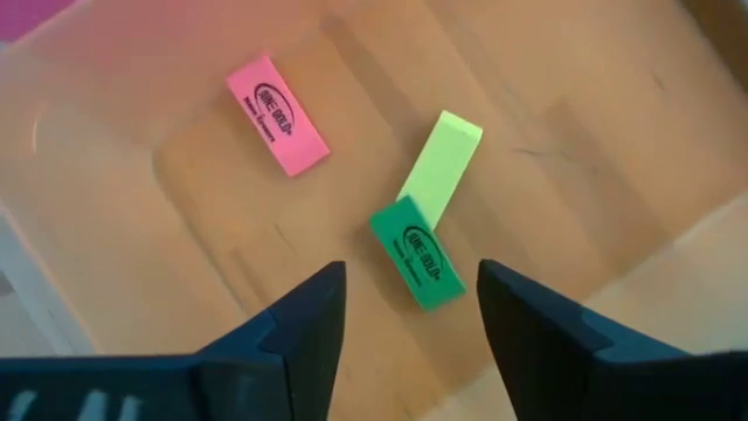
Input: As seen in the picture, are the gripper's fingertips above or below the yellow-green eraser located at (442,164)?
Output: Below.
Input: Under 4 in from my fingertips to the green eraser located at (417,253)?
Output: Yes.
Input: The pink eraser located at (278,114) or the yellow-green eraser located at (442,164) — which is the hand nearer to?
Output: yellow-green eraser
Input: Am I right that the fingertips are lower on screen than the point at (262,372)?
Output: No.
